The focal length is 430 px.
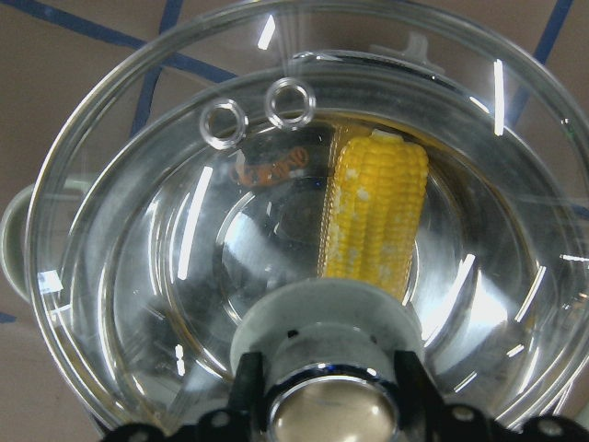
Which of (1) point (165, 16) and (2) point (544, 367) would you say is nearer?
(2) point (544, 367)

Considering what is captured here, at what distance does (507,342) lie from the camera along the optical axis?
226 mm

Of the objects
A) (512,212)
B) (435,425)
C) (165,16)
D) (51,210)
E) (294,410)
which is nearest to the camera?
(435,425)

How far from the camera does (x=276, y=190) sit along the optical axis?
279 millimetres

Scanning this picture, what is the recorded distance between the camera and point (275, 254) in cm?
29.7

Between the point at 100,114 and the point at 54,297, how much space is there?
0.084 m

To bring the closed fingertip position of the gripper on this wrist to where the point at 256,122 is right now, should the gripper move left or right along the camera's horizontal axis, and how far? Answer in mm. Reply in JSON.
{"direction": "left", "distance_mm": 29}

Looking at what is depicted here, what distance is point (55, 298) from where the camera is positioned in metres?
0.189

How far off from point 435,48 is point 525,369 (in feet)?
0.668

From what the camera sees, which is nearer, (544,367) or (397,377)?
(397,377)

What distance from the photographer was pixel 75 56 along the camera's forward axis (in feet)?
0.952

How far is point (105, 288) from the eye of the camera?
8.07 inches

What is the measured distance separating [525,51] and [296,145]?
6.72 inches

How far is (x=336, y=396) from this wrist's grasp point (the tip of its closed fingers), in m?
0.028

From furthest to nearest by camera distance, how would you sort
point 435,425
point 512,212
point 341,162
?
point 341,162, point 512,212, point 435,425

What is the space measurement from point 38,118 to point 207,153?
0.180 m

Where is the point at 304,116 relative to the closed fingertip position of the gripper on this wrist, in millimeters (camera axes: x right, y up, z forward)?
(-8, 102, 20)

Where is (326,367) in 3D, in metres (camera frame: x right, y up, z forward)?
(0.009, -0.045, 0.132)

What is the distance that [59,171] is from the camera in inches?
6.65

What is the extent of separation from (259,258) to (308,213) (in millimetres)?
46

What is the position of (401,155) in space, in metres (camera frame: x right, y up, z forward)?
(0.052, 0.033, 0.212)

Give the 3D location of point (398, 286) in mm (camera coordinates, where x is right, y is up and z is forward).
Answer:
(55, -35, 231)

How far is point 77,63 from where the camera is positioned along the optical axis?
292 millimetres

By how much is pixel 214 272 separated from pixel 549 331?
0.197 meters

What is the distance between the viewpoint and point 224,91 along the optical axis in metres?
0.172

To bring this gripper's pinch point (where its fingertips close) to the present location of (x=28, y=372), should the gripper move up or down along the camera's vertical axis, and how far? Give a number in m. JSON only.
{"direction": "down", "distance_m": 0.070}

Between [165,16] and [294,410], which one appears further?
[165,16]
